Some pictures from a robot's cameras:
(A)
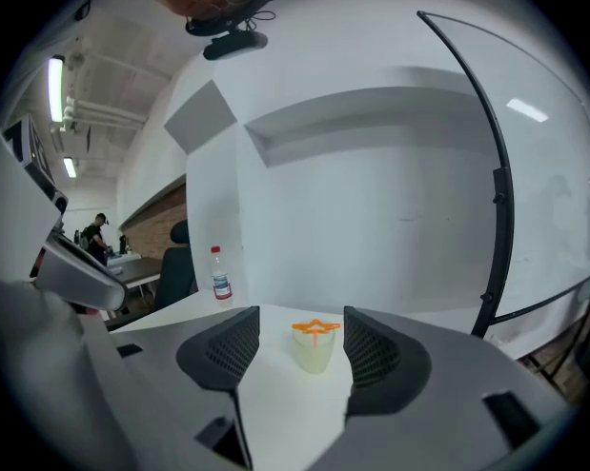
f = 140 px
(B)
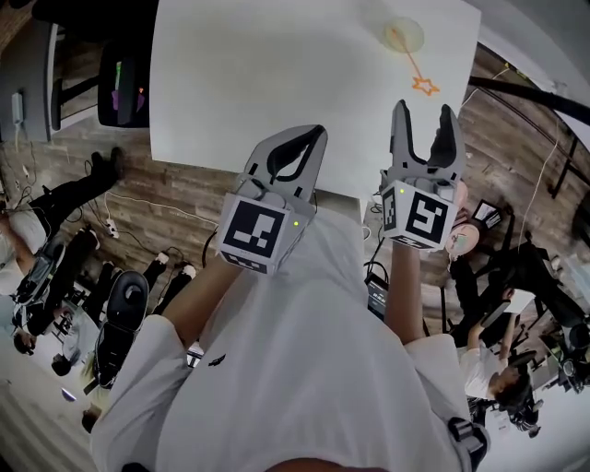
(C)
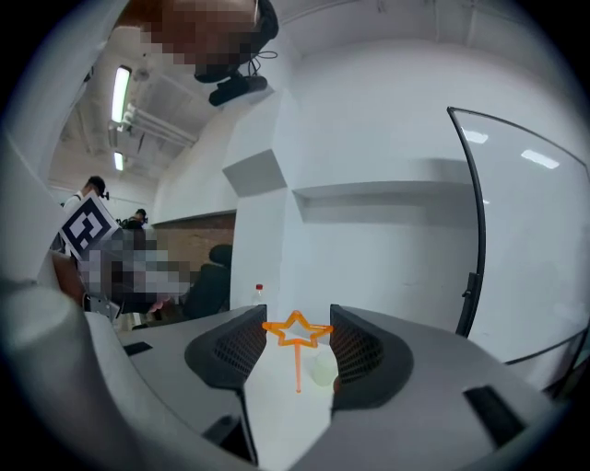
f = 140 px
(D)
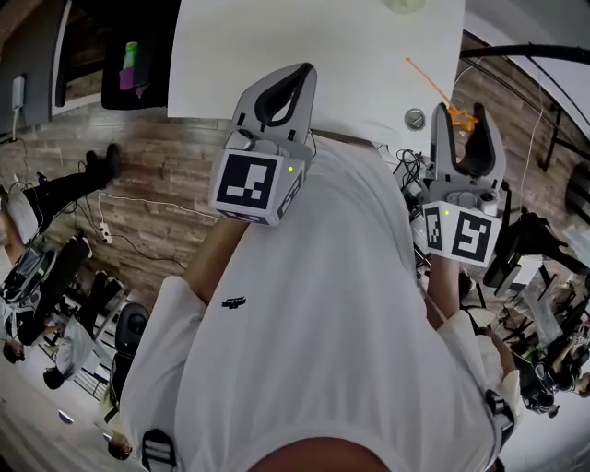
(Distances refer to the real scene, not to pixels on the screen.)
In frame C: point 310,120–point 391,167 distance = 601 millimeters.
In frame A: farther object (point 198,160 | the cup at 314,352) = Point 198,160.
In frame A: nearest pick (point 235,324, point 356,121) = Point 235,324.
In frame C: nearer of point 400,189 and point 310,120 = Point 400,189.
